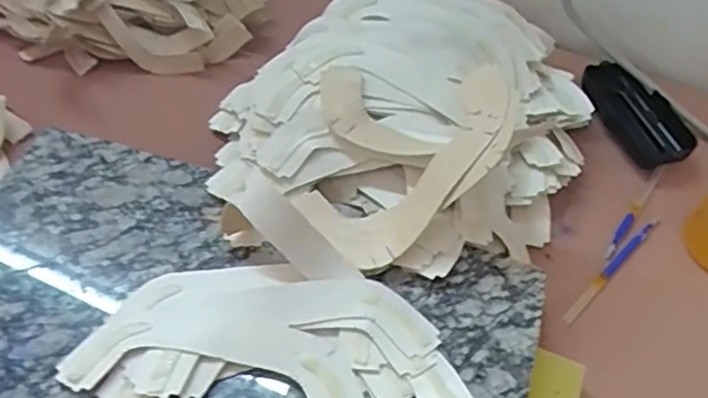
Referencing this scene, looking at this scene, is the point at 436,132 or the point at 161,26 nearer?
the point at 436,132

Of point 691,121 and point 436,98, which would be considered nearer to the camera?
point 436,98

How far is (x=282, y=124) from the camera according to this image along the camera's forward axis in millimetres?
437

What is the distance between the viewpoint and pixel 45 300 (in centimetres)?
37.8

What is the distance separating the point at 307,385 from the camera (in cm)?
35.3

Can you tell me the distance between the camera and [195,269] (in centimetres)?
40.0

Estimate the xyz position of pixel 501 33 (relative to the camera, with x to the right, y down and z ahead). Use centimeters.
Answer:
(12.2, -13.8, 53.8)

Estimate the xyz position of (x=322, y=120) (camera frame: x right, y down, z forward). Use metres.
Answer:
(-0.021, -0.053, 0.435)

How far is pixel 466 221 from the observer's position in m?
0.42

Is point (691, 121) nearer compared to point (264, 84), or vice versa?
point (264, 84)

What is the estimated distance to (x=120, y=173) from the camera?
0.44 m

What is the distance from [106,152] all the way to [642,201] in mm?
396

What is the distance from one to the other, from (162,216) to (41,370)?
0.379 feet

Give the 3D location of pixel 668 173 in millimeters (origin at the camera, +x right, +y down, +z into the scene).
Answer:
(250, -20, 514)

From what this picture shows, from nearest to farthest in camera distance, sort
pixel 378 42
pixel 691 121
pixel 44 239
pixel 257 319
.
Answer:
1. pixel 257 319
2. pixel 44 239
3. pixel 378 42
4. pixel 691 121

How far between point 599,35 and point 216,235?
363 mm

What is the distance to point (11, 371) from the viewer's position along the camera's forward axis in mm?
349

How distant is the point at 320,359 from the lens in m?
0.36

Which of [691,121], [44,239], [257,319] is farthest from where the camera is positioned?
[691,121]

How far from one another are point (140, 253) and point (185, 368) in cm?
8.7

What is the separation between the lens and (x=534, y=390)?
365mm

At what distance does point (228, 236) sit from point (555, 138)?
0.25m

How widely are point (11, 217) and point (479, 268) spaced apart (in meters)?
0.30
